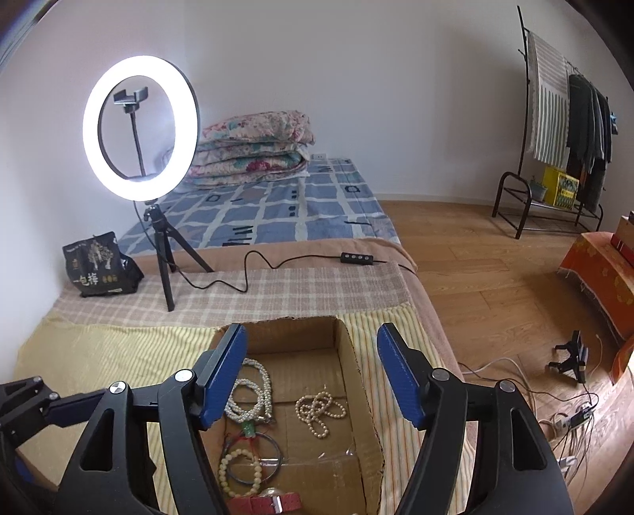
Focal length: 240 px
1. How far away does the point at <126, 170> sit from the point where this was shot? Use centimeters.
The point at <126, 170> sits about 75.9 cm away.
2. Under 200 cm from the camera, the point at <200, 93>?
yes
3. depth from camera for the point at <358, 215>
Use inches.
Depth: 28.9 in.
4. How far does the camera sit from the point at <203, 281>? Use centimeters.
It's roughly 48.1 cm from the lens.
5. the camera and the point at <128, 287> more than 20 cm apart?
yes
